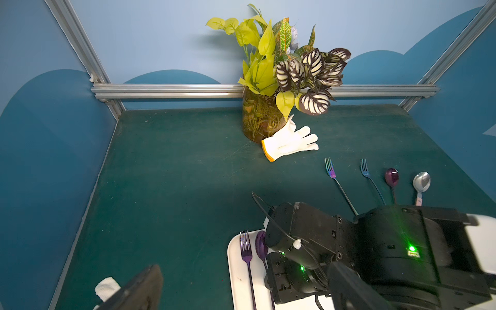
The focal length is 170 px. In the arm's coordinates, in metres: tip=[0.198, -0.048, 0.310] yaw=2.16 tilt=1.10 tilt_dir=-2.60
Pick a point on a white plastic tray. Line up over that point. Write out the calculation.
White plastic tray: at (238, 269)
Going straight down, the gripper lands at: (230, 290)
Gap right in the picture ≈ 0.015 m
Gap up in the picture ≈ 0.035 m
Picture right, in the arm's axes = (cos(yaw), sin(yaw)) = (cos(2.16), sin(2.16)) = (-0.556, 0.831)
Picture up, in the arm's axes = (-sin(yaw), cos(yaw)) = (-0.831, -0.556)
Move = gap right × picture right + gap up × picture up = 0.015 × (-0.556, 0.831) + 0.035 × (-0.831, -0.556) = (-0.037, -0.007) m
Goal = tip + move = (0.198, -0.048) + (-0.037, -0.007) = (0.161, -0.055) m
Length of the move = √((-0.037)² + (-0.007)²) = 0.038 m
Lined up to begin with (within 0.02 m)? 0.038 ≥ 0.02, so no
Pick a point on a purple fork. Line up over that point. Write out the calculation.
Purple fork: at (245, 246)
Going straight down, the gripper lands at: (230, 290)
Gap right in the picture ≈ 0.029 m
Gap up in the picture ≈ 0.076 m
Picture right, in the arm's axes = (cos(yaw), sin(yaw)) = (cos(2.16), sin(2.16)) = (-0.556, 0.831)
Picture up, in the arm's axes = (-sin(yaw), cos(yaw)) = (-0.831, -0.556)
Move = gap right × picture right + gap up × picture up = 0.029 × (-0.556, 0.831) + 0.076 × (-0.831, -0.556) = (-0.079, -0.018) m
Goal = tip + move = (0.198, -0.048) + (-0.079, -0.018) = (0.119, -0.066) m
Length of the move = √((-0.079)² + (-0.018)²) = 0.081 m
Lined up to begin with (within 0.02 m)? 0.081 ≥ 0.02, so no
